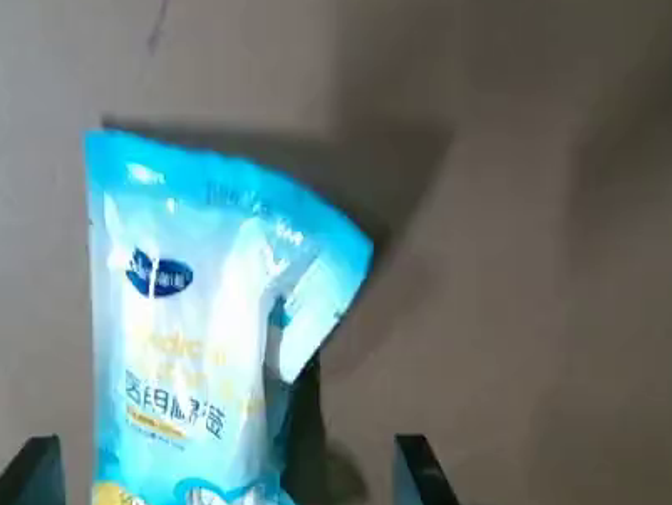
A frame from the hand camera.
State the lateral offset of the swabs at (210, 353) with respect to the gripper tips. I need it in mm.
Maybe 11mm to the left.
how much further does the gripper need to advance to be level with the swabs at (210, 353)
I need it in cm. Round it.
Approximately 6cm.
